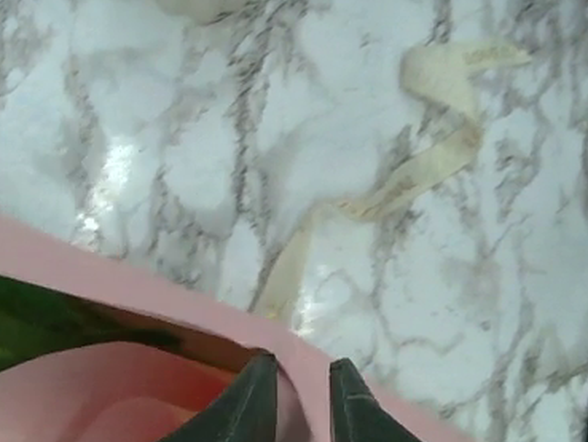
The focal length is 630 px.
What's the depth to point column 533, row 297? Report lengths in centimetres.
46.0 cm.
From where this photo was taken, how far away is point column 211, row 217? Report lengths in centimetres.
38.8 cm.
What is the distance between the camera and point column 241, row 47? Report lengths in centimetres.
42.4 cm.
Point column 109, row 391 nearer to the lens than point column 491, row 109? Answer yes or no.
Yes.
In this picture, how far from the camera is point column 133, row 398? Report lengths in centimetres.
27.2 cm.
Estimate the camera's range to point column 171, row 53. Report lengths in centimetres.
40.6 cm.
